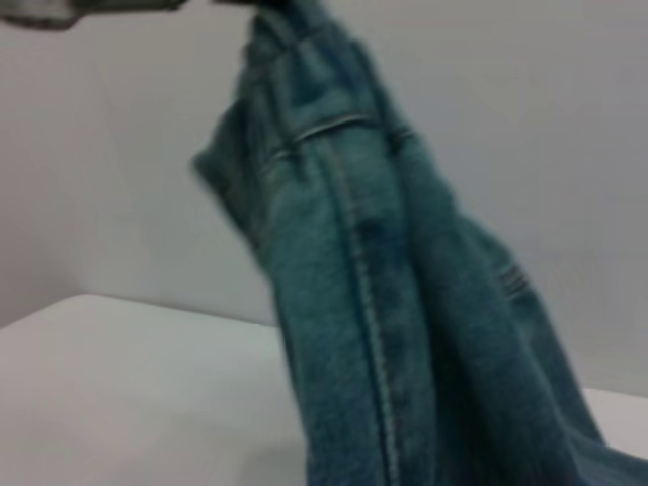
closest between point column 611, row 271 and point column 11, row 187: Point column 611, row 271.
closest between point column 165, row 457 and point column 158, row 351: Point column 165, row 457.
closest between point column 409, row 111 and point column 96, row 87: Point column 409, row 111.
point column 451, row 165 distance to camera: 14.9 inches.
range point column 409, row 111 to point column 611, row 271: 5.9 inches.
